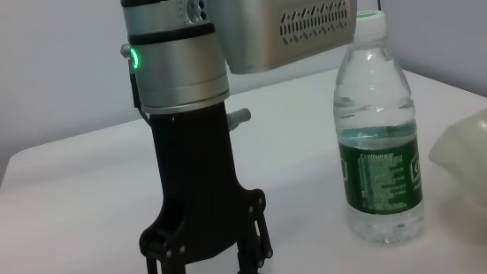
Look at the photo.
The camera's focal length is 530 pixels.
### Check whether the width of the bottle is under 3 cm. Yes or no?
no

### Measure longest side of the bottle. A rough figure will do. Tell me briefly.
Around 18 cm long.

